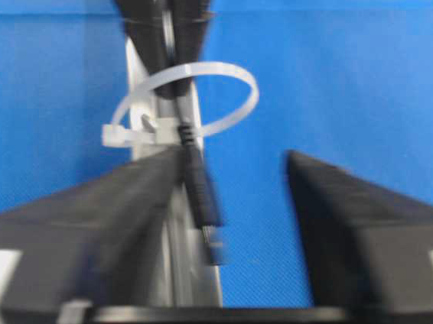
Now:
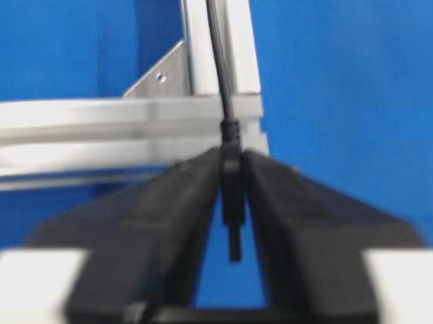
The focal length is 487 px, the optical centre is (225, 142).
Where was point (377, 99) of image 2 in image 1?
out of view
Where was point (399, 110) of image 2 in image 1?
out of view
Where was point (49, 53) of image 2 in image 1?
out of view
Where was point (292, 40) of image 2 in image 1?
out of view
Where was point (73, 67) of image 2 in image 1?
out of view
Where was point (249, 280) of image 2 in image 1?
out of view
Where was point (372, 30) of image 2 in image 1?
out of view
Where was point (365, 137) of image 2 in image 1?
out of view
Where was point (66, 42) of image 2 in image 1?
out of view
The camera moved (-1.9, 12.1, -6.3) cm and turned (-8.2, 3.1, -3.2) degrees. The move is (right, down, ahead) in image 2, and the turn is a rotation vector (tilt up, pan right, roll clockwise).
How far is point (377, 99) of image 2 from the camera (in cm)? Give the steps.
Match in image 1: out of view, so can't triangulate
Depth by eye ≈ 24.9 cm
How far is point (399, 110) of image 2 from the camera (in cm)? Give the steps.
Match in image 1: out of view, so can't triangulate
Depth by eye ≈ 24.9 cm
